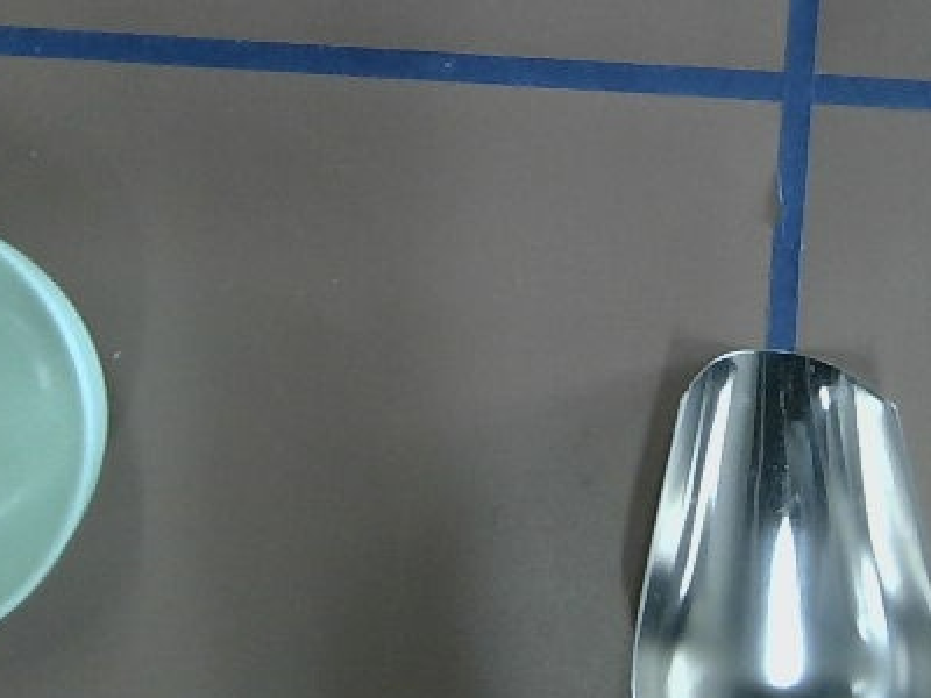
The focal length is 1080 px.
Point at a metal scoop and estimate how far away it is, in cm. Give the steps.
Pixel: (790, 603)
Opposite edges: (643, 575), (927, 575)
Size in the image = 927 - 643 = 284 px
True size: about 9.1 cm
Depth = focal length * true size / size in the image = 1080 * 9.1 / 284 = 34.6 cm
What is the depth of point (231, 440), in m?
0.365
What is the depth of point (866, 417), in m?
0.348
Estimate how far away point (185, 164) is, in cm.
36.4
